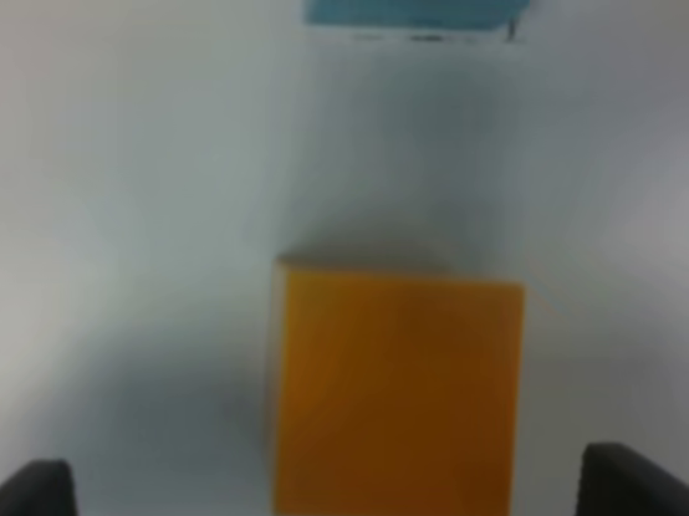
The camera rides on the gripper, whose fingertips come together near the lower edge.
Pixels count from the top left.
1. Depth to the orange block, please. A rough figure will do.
12 centimetres
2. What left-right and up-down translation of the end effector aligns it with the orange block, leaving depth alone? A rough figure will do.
Right 1 centimetre; up 2 centimetres
